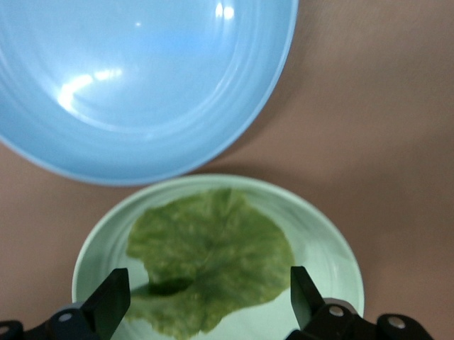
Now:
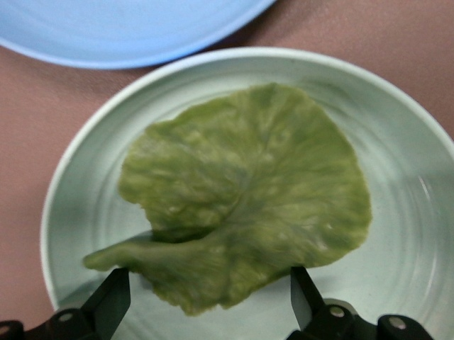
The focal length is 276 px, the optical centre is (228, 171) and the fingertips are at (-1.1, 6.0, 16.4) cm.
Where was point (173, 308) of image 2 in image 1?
[168, 338]
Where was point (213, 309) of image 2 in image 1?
[196, 335]
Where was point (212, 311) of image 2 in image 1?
[196, 336]
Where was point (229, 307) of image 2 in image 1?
[207, 332]
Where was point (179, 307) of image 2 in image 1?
[173, 337]
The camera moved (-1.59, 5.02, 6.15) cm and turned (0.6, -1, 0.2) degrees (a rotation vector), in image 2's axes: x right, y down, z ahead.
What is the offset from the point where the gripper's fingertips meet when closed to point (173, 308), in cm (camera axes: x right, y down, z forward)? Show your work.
Match in image 1: (168, 338)
Lens distortion: small, but there's too little parallax to triangulate reliably
Depth ~ 15.6 cm
Right of the camera ~ -3.2 cm
Down from the camera ~ 7.9 cm
Offset = (right, down, depth) - fingertips = (-3.2, 7.9, 15.6) - (-1.1, 6.0, 16.4) = (-2.1, 1.9, -0.8) cm
Between the fingers? maybe
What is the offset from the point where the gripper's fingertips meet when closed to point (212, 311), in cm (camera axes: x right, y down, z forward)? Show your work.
Match in image 1: (196, 336)
Lens distortion: small, but there's too little parallax to triangulate reliably
Depth ~ 15.4 cm
Right of the camera = (x - centre x) * depth / focal length = (212 - 228) * 15.4 / 276 = -0.9 cm
Down from the camera = (y - centre y) * depth / focal length = (311 - 171) * 15.4 / 276 = 7.8 cm
Offset = (right, down, depth) - fingertips = (-0.9, 7.8, 15.4) - (-1.1, 6.0, 16.4) = (0.2, 1.8, -1.0) cm
Between the fingers? no
